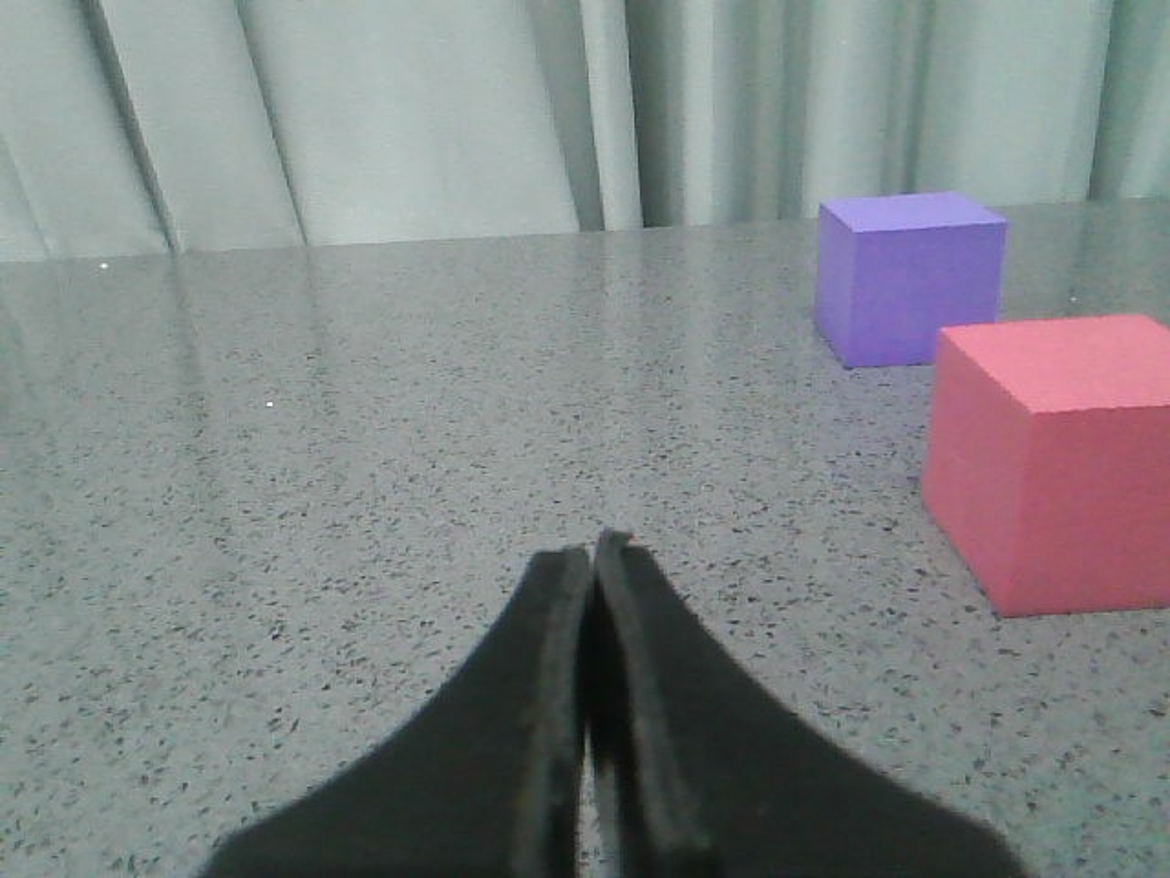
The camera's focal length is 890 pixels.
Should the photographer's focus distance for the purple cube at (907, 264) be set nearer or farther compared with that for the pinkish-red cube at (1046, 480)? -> farther
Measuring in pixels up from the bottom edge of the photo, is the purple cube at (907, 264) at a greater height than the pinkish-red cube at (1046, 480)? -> yes
